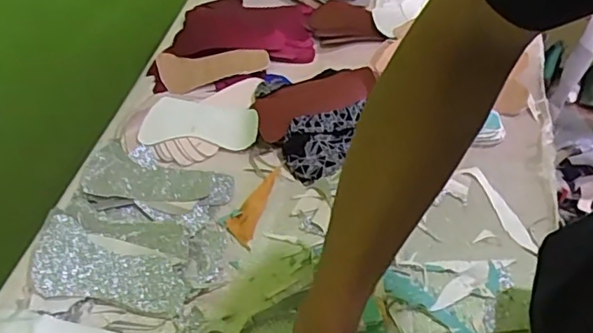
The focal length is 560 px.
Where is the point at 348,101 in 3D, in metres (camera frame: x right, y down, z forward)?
(0.072, -0.090, 0.771)

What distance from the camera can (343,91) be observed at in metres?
0.78

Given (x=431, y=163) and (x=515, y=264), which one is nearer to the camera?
(x=431, y=163)

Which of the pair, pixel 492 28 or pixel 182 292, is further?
pixel 182 292

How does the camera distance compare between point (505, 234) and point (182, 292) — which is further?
point (505, 234)

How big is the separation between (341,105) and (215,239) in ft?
0.86

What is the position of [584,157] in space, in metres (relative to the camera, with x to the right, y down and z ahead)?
(0.915, -0.030, 1.761)

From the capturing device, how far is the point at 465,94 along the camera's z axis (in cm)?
38.9

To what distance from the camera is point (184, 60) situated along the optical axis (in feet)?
2.76

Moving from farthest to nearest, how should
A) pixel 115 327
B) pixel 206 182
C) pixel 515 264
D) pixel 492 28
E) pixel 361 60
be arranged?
pixel 361 60 > pixel 206 182 > pixel 515 264 > pixel 115 327 > pixel 492 28

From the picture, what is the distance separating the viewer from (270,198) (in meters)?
0.69

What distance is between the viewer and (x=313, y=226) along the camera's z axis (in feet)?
2.20

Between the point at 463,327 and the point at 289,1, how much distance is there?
61.8 cm

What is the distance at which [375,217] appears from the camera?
40.9 cm

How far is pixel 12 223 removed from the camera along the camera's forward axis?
1.30m

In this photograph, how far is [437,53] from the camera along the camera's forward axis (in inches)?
14.98

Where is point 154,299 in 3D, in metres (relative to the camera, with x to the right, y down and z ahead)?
(-0.151, 0.142, 0.591)

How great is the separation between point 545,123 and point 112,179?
59.1 centimetres

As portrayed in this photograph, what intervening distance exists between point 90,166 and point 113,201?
0.07 m

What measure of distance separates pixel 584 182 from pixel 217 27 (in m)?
1.30

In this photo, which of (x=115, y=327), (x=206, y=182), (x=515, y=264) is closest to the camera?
(x=115, y=327)

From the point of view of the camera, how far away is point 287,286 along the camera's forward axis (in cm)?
61.4

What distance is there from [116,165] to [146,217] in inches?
3.57
